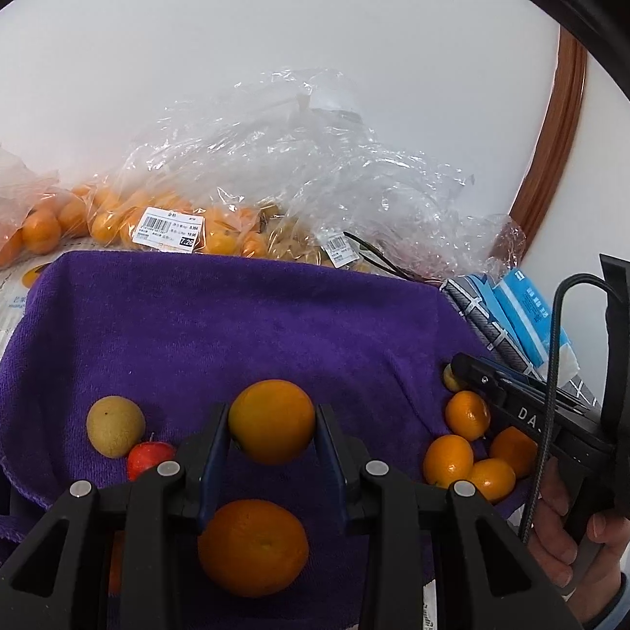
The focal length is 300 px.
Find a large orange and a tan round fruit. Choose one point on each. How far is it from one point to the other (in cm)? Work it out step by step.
Large orange: at (272, 420), depth ≈ 10.2 cm
Tan round fruit: at (116, 418), depth ≈ 10.5 cm
Offset across the image ≈ 6.3 cm
Depth offset = 10.5 - 10.2 = 0.3 cm
Total distance = sqrt(offset across the image^2 + depth offset^2) = sqrt(6.3^2 + 0.3^2) = 6.3 cm
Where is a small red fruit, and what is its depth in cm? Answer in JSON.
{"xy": [145, 456], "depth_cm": 10.1}
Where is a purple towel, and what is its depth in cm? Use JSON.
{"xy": [175, 333], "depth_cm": 17.7}
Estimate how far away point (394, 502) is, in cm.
6.2
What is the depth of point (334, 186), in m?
0.296
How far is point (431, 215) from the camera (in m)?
0.357
